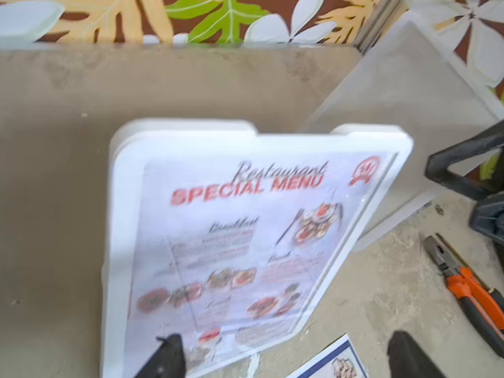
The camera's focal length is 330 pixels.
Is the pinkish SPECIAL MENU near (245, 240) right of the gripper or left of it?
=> Confirmed: left.
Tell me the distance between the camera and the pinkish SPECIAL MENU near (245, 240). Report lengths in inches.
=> Its depth is about 7.2 in.
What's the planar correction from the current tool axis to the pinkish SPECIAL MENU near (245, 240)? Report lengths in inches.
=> You'd move 1.0 in to the left and 1.2 in down.
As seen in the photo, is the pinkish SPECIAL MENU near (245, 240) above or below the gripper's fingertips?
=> The pinkish SPECIAL MENU near (245, 240) appears above the gripper's fingertips in the photo.
